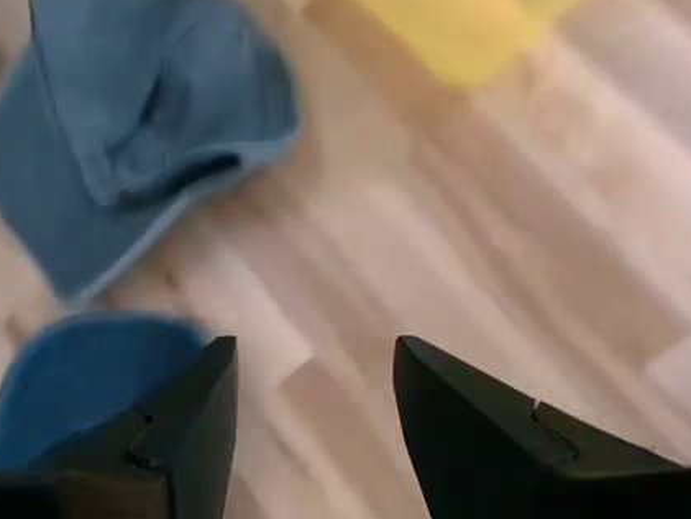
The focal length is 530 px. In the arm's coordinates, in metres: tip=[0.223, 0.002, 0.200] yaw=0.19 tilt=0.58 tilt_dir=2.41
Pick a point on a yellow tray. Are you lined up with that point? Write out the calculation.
Yellow tray: at (470, 15)
Spot straight below the gripper: (428, 332)
Offset right in the image ≈ 0.028 m
Offset up in the image ≈ 0.186 m
Image right, in the arm's axes = (cos(yaw), sin(yaw)) = (cos(0.19), sin(0.19)) = (0.982, 0.189)
Image up, in the arm's axes = (-sin(yaw), cos(yaw)) = (-0.189, 0.982)
Move = offset right × image right + offset up × image up = 0.028 × (0.982, 0.189) + 0.186 × (-0.189, 0.982) = (-0.008, 0.188) m
New position = tip + move = (0.223, 0.002) + (-0.008, 0.188) = (0.215, 0.190) m
Length of the move = √((-0.008)² + 0.188²) = 0.188 m
Lined up (within 0.02 m)? 0.188 ≥ 0.02, so no
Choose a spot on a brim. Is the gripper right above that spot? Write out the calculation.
Brim: at (87, 240)
Spot straight below the gripper: (428, 332)
Offset right in the image ≈ -0.223 m
Offset up in the image ≈ 0.060 m
Image right, in the arm's axes = (cos(yaw), sin(yaw)) = (cos(0.19), sin(0.19)) = (0.982, 0.189)
Image up, in the arm's axes = (-sin(yaw), cos(yaw)) = (-0.189, 0.982)
Move = offset right × image right + offset up × image up = -0.223 × (0.982, 0.189) + 0.060 × (-0.189, 0.982) = (-0.230, 0.017) m
New position = tip + move = (0.223, 0.002) + (-0.230, 0.017) = (-0.007, 0.019) m
Length of the move = √((-0.230)² + 0.017²) = 0.231 m
Lined up (within 0.02 m)? 0.231 ≥ 0.02, so no
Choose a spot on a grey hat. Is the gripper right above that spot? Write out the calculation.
Grey hat: at (141, 114)
Spot straight below the gripper: (428, 332)
Offset right in the image ≈ -0.182 m
Offset up in the image ≈ 0.145 m
Image right, in the arm's axes = (cos(yaw), sin(yaw)) = (cos(0.19), sin(0.19)) = (0.982, 0.189)
Image up, in the arm's axes = (-sin(yaw), cos(yaw)) = (-0.189, 0.982)
Move = offset right × image right + offset up × image up = -0.182 × (0.982, 0.189) + 0.145 × (-0.189, 0.982) = (-0.206, 0.108) m
New position = tip + move = (0.223, 0.002) + (-0.206, 0.108) = (0.017, 0.110) m
Length of the move = √((-0.206)² + 0.108²) = 0.233 m
Lined up (within 0.02 m)? 0.233 ≥ 0.02, so no
